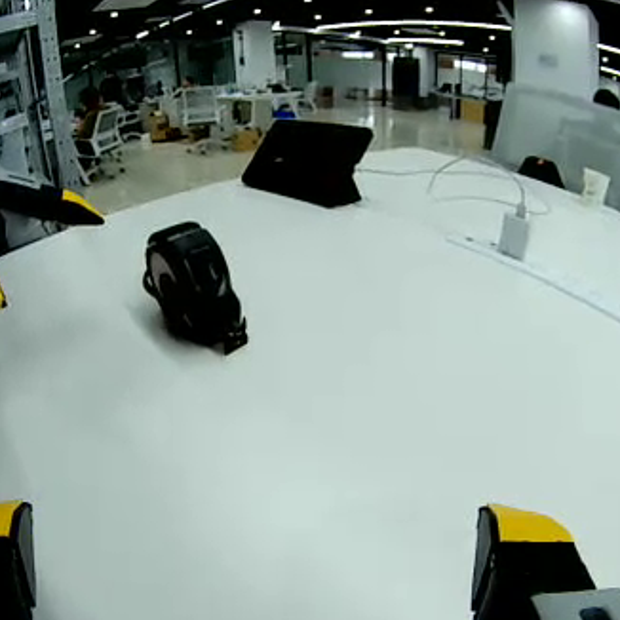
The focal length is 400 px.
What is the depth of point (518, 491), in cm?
18.4
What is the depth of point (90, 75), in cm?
463.7
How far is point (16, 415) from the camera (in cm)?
26.4
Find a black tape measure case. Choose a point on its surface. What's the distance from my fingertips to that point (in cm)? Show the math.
Where the fingertips would meet: at (267, 494), depth ≈ 12.5 cm
Black tape measure case: at (185, 278), depth ≈ 30.6 cm
Forward = object depth - fingertip depth = 30.6 - 12.5 = 18.1 cm
Right of the fingertips ≈ -5.8 cm
Down from the fingertips ≈ -8.6 cm
Distance = √(forward² + right² + down²) = √(18.1² + (-5.8)² + (-8.6)²) = 20.9 cm
